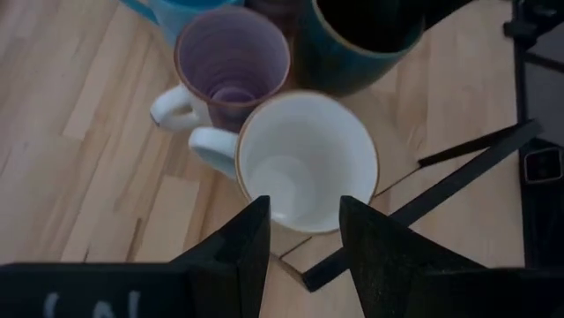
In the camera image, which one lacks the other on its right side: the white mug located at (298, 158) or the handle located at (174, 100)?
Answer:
The white mug
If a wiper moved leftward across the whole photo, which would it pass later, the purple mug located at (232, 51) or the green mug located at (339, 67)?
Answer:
The purple mug
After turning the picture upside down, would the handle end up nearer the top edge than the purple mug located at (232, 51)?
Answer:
Yes
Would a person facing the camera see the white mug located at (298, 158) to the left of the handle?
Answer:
Yes
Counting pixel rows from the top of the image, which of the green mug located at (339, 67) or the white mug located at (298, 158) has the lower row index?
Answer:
The green mug
